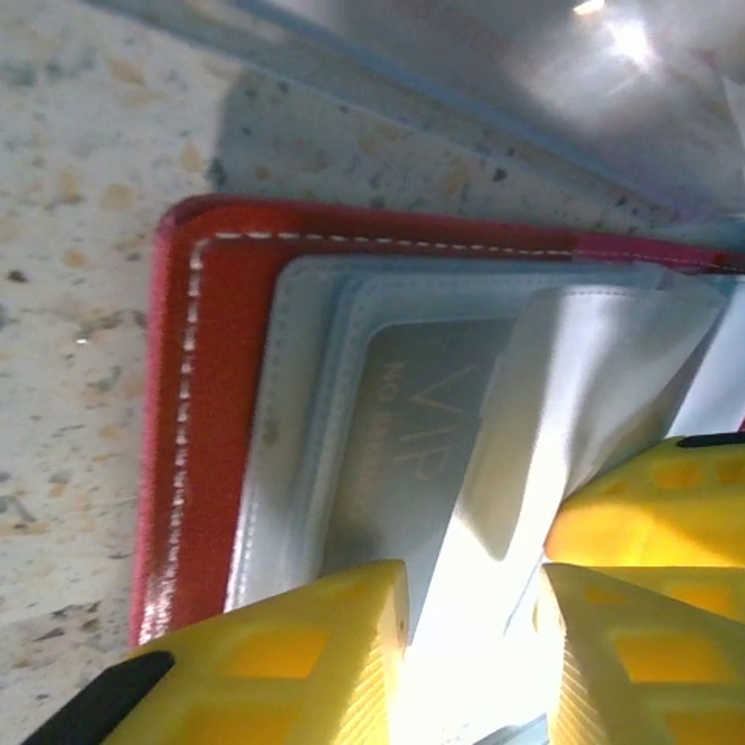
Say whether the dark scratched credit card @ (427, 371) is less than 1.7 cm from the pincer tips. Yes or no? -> no
